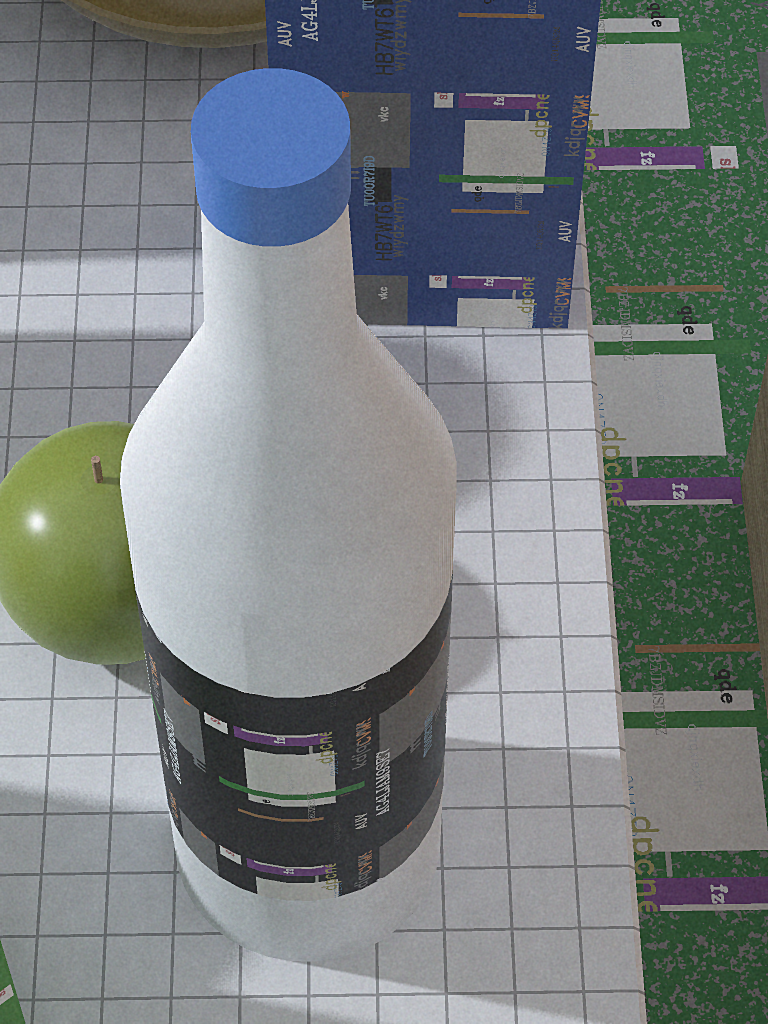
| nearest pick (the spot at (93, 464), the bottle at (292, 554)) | the bottle at (292, 554) |
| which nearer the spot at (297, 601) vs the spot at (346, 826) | the spot at (297, 601) |
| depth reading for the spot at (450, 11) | 71.2 centimeters |
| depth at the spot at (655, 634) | 172.9 centimeters |
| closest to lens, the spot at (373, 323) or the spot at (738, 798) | the spot at (373, 323) |
